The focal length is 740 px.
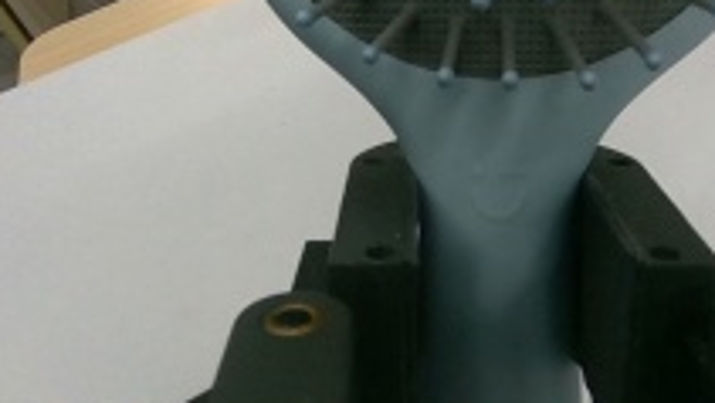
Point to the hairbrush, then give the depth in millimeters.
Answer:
(499,255), 90 millimeters

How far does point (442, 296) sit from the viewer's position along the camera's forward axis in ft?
0.305

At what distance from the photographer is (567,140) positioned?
0.085 m

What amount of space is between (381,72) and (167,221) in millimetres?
224

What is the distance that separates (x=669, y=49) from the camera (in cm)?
7.8

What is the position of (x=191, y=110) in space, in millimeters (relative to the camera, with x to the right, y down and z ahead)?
(-74, -42, 341)

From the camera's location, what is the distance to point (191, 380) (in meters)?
0.241

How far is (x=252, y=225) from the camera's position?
0.280 m

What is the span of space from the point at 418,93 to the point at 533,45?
14 millimetres

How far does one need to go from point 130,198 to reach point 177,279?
0.188 feet

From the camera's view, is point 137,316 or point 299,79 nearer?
point 137,316

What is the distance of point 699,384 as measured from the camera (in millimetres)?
73

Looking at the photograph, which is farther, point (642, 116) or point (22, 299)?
point (22, 299)

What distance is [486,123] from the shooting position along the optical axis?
8.4 centimetres

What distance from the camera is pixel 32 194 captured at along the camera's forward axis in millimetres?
335

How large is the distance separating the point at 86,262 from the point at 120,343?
0.159 ft

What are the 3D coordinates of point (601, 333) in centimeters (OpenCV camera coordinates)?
(2.8, 1.5, 8.3)

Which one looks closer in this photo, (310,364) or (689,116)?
(310,364)
